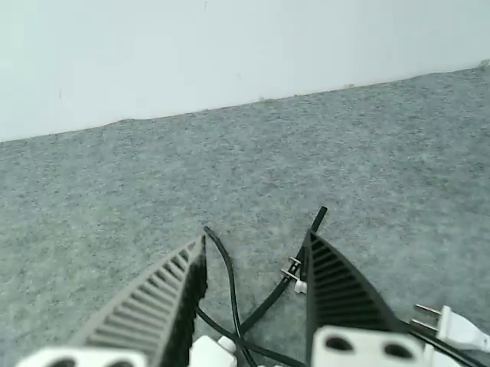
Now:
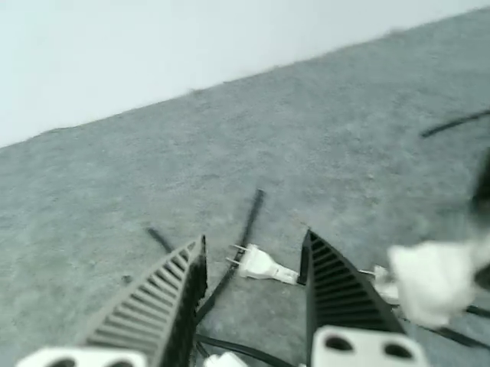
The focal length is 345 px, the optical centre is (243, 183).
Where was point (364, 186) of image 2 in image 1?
[436, 221]
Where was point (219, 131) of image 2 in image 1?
[285, 143]
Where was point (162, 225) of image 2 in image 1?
[220, 226]
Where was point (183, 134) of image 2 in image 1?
[249, 141]
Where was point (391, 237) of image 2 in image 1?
[463, 278]
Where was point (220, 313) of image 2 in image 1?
[269, 325]
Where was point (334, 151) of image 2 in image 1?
[406, 179]
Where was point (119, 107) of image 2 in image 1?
[191, 107]
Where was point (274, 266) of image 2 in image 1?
hidden
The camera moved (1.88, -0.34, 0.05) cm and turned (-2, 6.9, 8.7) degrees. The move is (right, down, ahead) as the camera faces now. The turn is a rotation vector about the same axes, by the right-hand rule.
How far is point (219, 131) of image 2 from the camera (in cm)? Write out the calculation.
In image 1: (285, 143)
Lens distortion: small
Corrected for the turn = (285, 143) rotated by (2, -6.9, -8.7) degrees = (236, 128)
Parallax in x = 236 - 219 = 17 px
Pixels from centre = 236 - 243 = -7 px
Depth = (focal length * move right - pixels from centre * move ahead) / parallax = (345 * 1.88 - (-7) * 0.05) / 17 = (648.6 - (-0.35)) / 17 = 648.95 / 17 = 38.2 cm
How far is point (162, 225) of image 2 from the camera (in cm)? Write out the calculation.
In image 1: (220, 226)
Lens distortion: small
Corrected for the turn = (220, 226) rotated by (2, -6.9, -8.7) degrees = (184, 221)
Parallax in x = 184 - 162 = 22 px
Pixels from centre = 184 - 243 = -59 px
Depth = (focal length * move right - pixels from centre * move ahead) / parallax = (345 * 1.88 - (-59) * 0.05) / 22 = (648.6 - (-2.95)) / 22 = 651.55 / 22 = 29.6 cm
